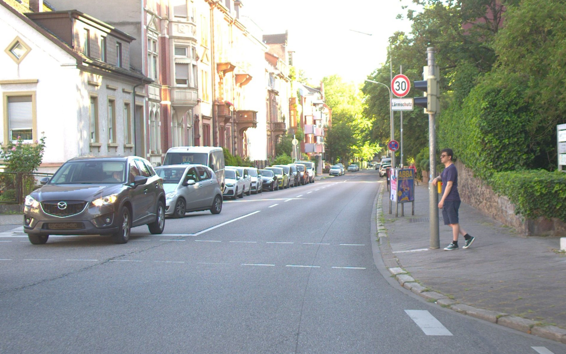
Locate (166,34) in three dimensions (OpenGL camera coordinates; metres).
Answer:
(-6.43, 7.85, -56.38)

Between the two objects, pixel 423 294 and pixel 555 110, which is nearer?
pixel 423 294

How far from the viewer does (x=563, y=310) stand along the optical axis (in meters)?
10.3

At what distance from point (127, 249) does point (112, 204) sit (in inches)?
46.1

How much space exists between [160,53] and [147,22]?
8.91 ft

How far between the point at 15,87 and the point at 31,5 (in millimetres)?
5406

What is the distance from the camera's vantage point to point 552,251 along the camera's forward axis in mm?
15885

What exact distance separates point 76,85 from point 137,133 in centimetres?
889

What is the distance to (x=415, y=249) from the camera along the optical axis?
17.8 metres

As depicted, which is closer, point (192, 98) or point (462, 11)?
point (462, 11)

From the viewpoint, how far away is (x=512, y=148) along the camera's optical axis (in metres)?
22.4

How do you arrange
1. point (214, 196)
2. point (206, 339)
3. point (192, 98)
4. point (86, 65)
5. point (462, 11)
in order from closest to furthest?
point (206, 339)
point (214, 196)
point (462, 11)
point (86, 65)
point (192, 98)

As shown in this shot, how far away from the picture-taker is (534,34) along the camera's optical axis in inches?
903

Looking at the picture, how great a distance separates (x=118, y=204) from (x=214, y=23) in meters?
54.8

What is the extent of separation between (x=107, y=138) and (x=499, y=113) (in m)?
25.5

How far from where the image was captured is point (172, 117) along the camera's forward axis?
57392 mm

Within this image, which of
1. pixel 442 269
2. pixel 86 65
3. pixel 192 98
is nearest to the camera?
pixel 442 269

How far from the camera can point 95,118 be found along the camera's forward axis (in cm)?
4286

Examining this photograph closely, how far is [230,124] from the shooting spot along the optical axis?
250ft

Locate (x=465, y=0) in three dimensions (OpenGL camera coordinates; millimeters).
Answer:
(5769, 5540, -32253)

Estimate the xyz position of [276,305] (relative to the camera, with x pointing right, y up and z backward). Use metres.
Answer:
(-0.07, -1.38, -11.02)

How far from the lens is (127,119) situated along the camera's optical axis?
157ft

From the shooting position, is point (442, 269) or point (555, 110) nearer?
point (442, 269)
